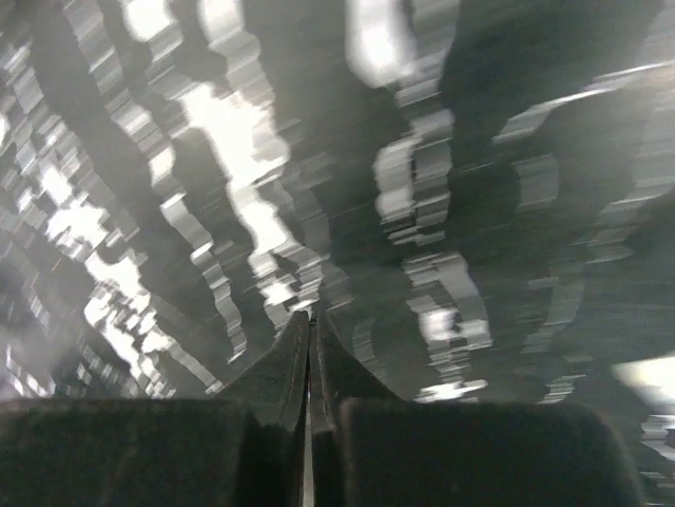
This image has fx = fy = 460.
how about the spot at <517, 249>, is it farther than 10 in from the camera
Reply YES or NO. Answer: NO
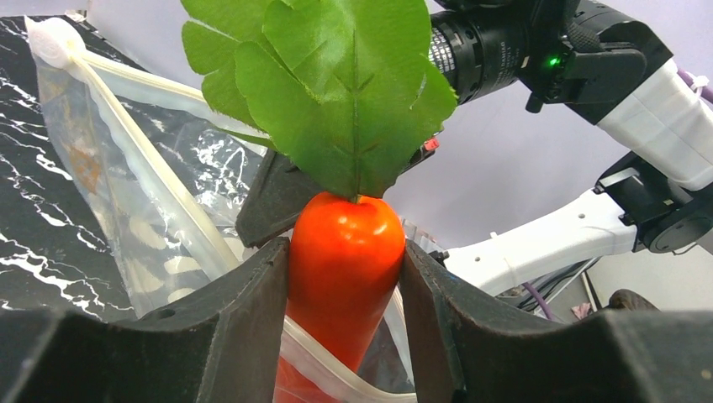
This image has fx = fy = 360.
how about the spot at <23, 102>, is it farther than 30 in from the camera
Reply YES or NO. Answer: NO
